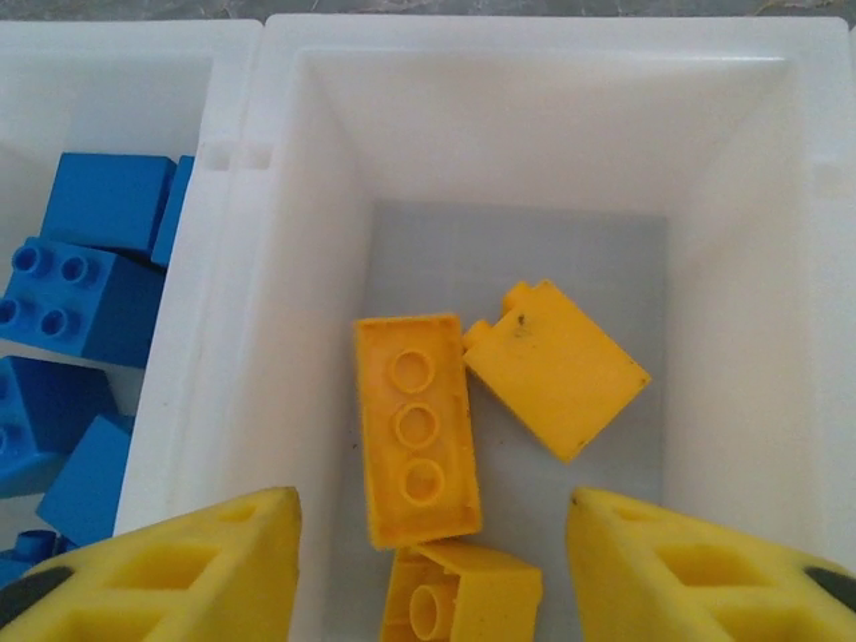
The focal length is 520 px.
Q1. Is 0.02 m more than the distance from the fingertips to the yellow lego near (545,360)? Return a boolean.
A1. False

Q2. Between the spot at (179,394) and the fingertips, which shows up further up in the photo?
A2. In the photo, the spot at (179,394) appears further up.

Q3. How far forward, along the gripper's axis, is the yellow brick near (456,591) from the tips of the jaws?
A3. Looks like 20 mm.

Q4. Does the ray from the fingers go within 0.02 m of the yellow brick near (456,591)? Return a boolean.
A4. False

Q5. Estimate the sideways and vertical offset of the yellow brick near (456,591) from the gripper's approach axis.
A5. Shift 6 mm right and 49 mm down.

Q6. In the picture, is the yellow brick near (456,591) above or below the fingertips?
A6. The yellow brick near (456,591) appears below the fingertips in the picture.

